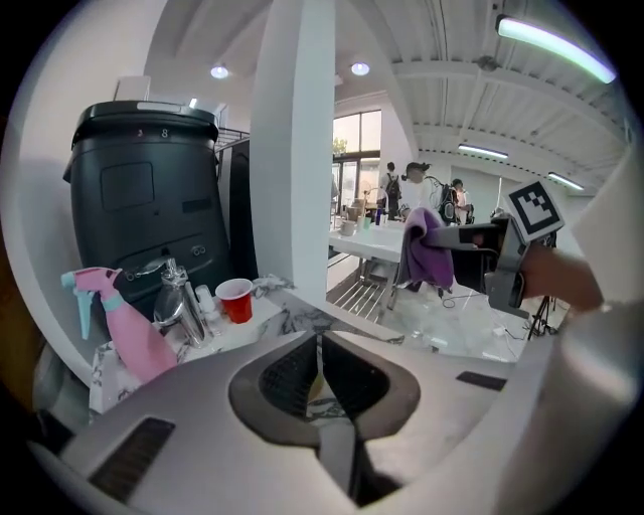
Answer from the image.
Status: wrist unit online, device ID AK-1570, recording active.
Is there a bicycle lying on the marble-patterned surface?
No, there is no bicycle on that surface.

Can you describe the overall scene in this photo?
A fisheye view shows a bright indoor space with white walls, a white pillar and strip lights on the ceiling. On the left, a pink spray bottle, a metallic object and a red cup sit on a marble-patterned surface near a large dark container. On the right, a gripper with a black-and-white square marker holds a purple cloth, and people stand in the background.

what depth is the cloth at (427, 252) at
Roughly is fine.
roughly 8 inches

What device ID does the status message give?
AK-1570

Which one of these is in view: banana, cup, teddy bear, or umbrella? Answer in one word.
Cup

